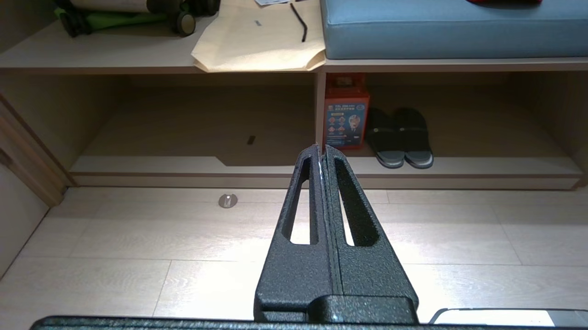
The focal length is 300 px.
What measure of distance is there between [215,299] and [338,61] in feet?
2.085

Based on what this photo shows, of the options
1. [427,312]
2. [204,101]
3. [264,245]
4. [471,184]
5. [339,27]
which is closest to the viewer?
[339,27]

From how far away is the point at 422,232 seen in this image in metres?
0.844

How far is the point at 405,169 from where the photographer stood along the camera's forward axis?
0.911 meters

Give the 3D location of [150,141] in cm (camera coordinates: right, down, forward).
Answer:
(-49.5, -9.3, 102.8)

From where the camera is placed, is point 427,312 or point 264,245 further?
point 264,245

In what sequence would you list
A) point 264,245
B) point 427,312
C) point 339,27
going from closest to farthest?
point 339,27, point 427,312, point 264,245

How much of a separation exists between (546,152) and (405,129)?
44.1 centimetres

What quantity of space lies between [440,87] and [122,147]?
1.211 meters

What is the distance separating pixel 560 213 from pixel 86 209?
142.9cm

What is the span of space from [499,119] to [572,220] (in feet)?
1.270

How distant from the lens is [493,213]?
0.877m

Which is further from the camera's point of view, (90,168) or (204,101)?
(204,101)

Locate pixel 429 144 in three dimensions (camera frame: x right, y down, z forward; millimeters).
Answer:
(426, -77, 944)

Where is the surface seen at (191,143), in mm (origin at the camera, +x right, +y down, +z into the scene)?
(-349, -87, 1019)

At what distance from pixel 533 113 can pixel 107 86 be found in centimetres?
156.3

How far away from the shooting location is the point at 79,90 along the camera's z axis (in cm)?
98.0

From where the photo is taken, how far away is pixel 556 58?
657mm

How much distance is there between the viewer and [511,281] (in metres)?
0.745

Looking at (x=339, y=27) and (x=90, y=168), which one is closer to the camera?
(x=339, y=27)

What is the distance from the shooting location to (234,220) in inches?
34.91

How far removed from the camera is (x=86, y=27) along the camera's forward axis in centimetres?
79.7

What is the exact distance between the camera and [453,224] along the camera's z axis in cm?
85.9
